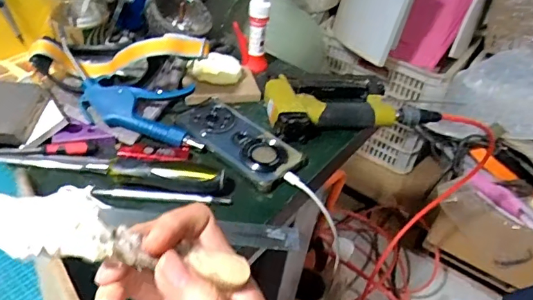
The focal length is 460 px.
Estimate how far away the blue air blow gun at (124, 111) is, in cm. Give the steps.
Edges: (82, 83), (194, 89)
True span across the view ~ 13.9 cm
Apparent span = sqrt((194 - 82)**2 + (89 - 83)**2) = 112 px
Depth = focal length * true span / apparent span = 460 * 13.9 / 112 = 57.1 cm
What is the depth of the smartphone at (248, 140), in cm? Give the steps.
Edges: (187, 109), (281, 182)
True span across the view ~ 14.7 cm
Apparent span = sqrt((281 - 187)**2 + (182 - 109)**2) = 119 px
Depth = focal length * true span / apparent span = 460 * 14.7 / 119 = 56.8 cm
